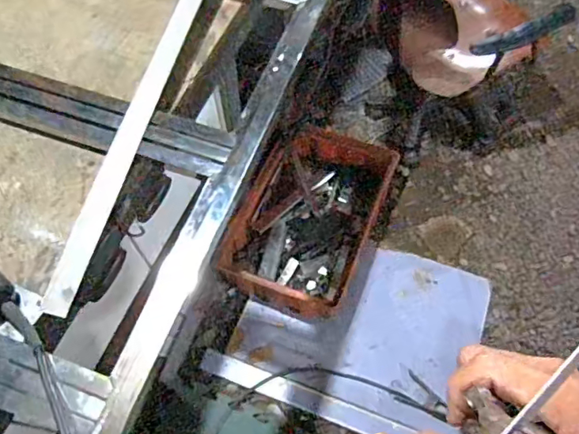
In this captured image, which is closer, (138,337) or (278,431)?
(138,337)

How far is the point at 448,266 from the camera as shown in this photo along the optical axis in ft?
5.041

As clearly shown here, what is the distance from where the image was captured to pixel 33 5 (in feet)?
3.220

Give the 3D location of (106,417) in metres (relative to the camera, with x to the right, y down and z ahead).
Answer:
(-0.215, 0.236, 0.607)

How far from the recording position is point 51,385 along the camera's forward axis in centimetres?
63.2

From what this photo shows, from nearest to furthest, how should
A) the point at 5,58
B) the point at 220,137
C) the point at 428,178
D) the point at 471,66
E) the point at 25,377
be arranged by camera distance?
1. the point at 25,377
2. the point at 220,137
3. the point at 5,58
4. the point at 471,66
5. the point at 428,178

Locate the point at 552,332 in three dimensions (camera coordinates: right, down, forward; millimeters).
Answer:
(745, 327, 1469)

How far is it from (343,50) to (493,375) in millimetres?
1620

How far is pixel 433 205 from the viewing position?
1.660m

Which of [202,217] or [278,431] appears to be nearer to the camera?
[202,217]

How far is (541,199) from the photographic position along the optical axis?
165.9cm

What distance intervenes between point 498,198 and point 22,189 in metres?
1.390

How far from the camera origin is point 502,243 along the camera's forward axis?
1.605 m

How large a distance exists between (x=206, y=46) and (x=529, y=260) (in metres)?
1.176

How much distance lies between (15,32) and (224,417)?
1.031m

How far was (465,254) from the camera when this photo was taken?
5.214ft

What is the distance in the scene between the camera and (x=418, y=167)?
5.572ft

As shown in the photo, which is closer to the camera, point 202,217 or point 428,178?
point 202,217

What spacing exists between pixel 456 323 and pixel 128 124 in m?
1.084

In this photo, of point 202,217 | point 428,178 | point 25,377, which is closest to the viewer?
point 25,377

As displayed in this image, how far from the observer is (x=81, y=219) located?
29.53 inches

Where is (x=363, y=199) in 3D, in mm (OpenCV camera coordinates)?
(232, -55, 1624)

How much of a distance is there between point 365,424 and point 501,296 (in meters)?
0.557
